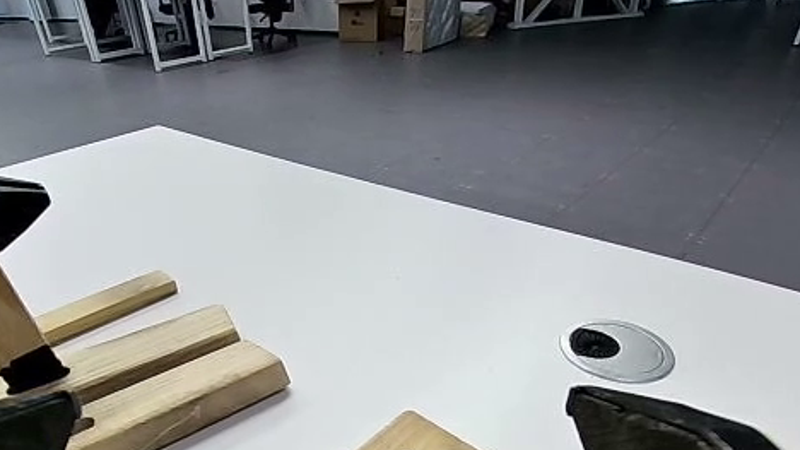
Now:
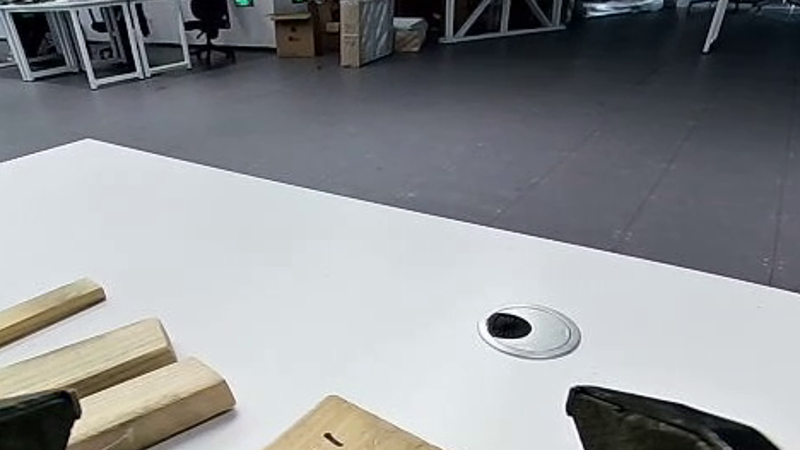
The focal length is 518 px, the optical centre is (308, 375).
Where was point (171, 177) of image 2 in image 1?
[239, 168]
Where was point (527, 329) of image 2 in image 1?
[615, 348]
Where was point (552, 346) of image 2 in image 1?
[643, 369]
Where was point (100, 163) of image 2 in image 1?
[169, 150]
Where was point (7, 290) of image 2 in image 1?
[81, 279]
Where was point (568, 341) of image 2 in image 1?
[661, 364]
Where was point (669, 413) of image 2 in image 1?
on the gripper
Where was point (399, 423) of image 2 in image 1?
[476, 444]
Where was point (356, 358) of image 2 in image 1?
[429, 370]
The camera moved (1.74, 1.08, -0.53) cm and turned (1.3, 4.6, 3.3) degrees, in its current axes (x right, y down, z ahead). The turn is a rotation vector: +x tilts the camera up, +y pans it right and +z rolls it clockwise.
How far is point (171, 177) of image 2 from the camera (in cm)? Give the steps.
Same point in image 1: (239, 168)
Lens distortion: small
With the camera's turn undone = (239, 168) rotated by (-1.3, -4.6, -3.3) degrees = (185, 184)
Parallax in x = 185 - 171 = 14 px
Pixels from centre = 185 - 308 = -123 px
Depth = (focal length * move right - pixels from centre * move ahead) / parallax = (518 * 1.74 - (-123) * (-0.53)) / 14 = (901.32 - 65.19) / 14 = 836.13 / 14 = 59.7 cm
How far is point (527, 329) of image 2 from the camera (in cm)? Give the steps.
Same point in image 1: (615, 348)
Lens distortion: small
With the camera's turn undone = (615, 348) rotated by (-1.3, -4.6, -3.3) degrees = (559, 345)
Parallax in x = 559 - 527 = 32 px
Pixels from centre = 559 - 308 = 251 px
Depth = (focal length * move right - pixels from centre * move ahead) / parallax = (518 * 1.74 - 251 * (-0.53)) / 32 = (901.32 - (-133.03)) / 32 = 1034.35 / 32 = 32.3 cm
